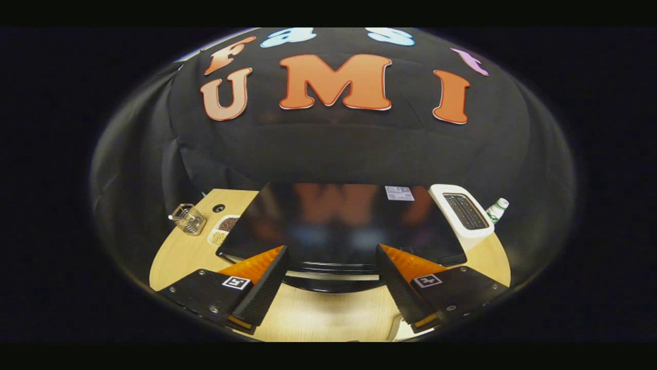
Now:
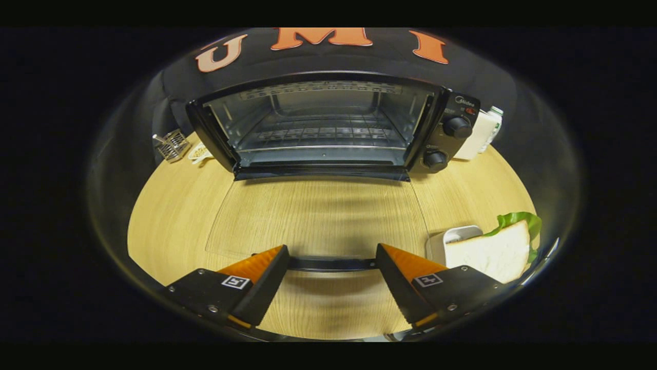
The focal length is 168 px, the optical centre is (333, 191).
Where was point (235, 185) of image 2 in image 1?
hidden
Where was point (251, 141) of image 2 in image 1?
hidden
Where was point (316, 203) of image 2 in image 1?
[324, 315]
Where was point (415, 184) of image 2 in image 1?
hidden
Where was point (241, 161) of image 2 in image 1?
hidden
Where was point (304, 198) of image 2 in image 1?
[314, 311]
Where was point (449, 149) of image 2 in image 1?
hidden
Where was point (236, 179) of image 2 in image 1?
hidden
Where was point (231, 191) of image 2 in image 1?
hidden
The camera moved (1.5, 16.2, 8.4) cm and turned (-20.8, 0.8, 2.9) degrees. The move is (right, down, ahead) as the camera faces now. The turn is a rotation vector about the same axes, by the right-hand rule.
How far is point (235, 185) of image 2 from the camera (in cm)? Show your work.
In image 1: hidden, so can't triangulate
Estimated depth ≈ 27.7 cm
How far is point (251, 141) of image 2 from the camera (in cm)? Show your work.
In image 1: hidden, so can't triangulate
Estimated depth ≈ 26.2 cm
